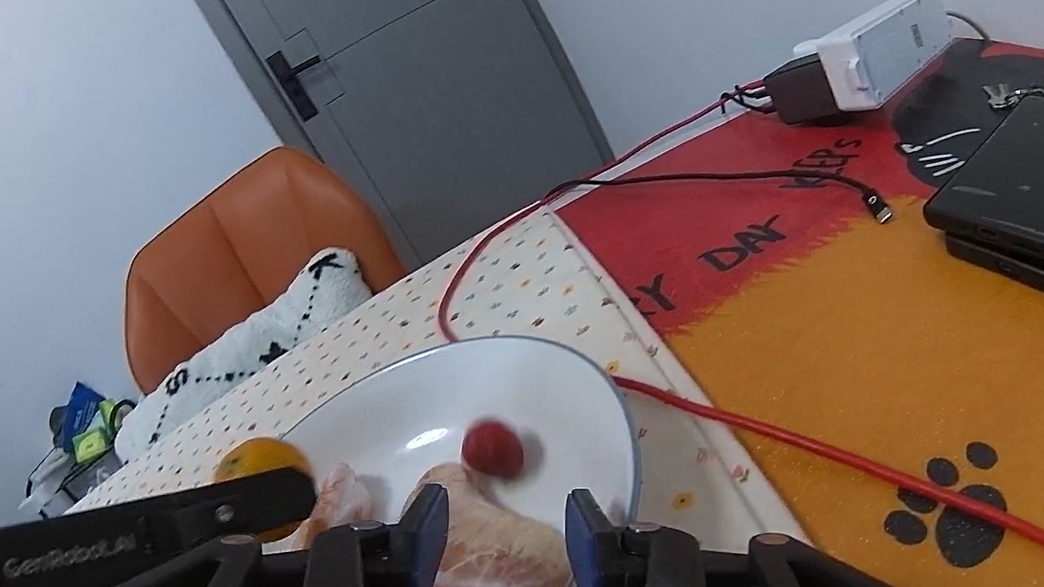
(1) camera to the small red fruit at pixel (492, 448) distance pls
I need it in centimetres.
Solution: 22.4
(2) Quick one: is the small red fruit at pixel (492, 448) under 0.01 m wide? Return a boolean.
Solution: false
